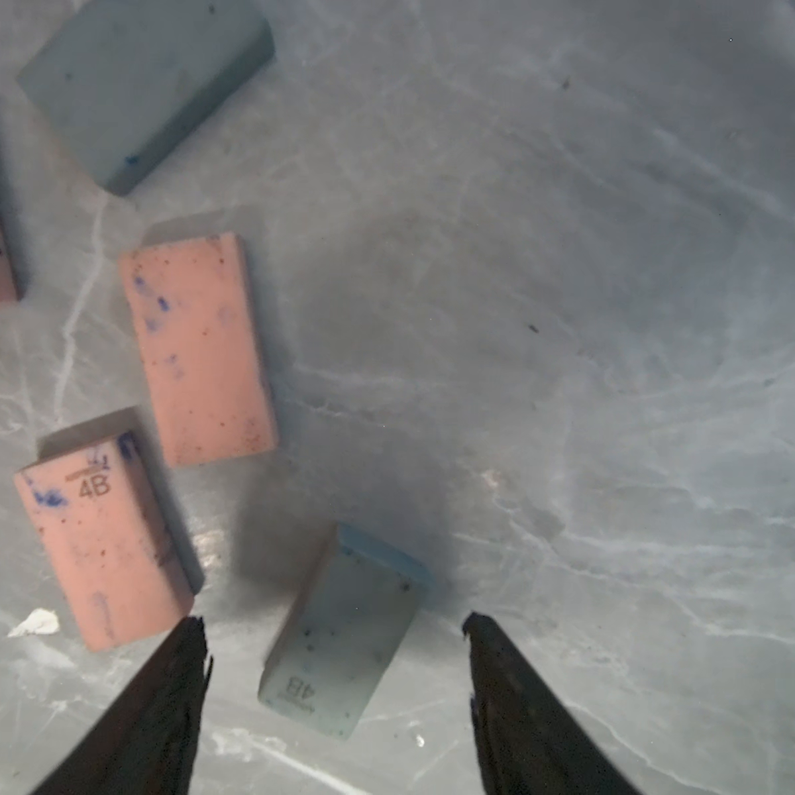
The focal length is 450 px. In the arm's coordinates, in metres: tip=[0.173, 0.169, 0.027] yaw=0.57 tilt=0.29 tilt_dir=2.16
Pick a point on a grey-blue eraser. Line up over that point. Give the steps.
Grey-blue eraser: at (342, 636)
Going straight down, the gripper lands at: (340, 610)
Error right in the picture: about 0.001 m
Error up in the picture: about -0.006 m
Picture right, in the arm's axes = (cos(yaw), sin(yaw)) = (cos(0.57), sin(0.57)) = (0.842, 0.540)
Picture up, in the arm's axes = (-sin(yaw), cos(yaw)) = (-0.540, 0.842)
Move = error right * picture right + error up * picture up = 0.001 * (0.842, 0.540) + (-0.006) * (-0.540, 0.842) = (0.004, -0.005) m
Target = tip + move = (0.173, 0.169) + (0.004, -0.005) = (0.177, 0.164) m
Length of the move = sqrt(0.004^2 + (-0.005)^2) = 0.006 m
Lined up before the move (within 0.02 m)? 0.006 < 0.02, so yes
